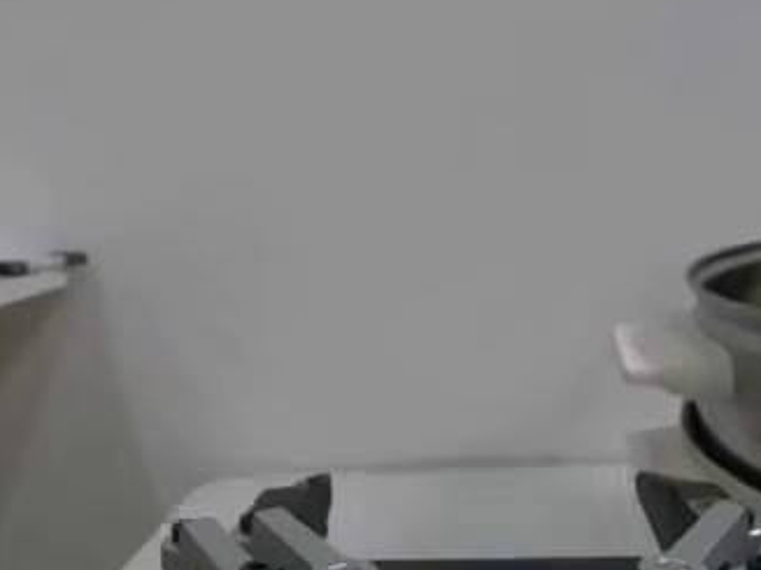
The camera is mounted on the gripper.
To grasp the white handle, the gripper must open about 1.8 in.
The camera's distance to the white handle comes out to 12.8 in.
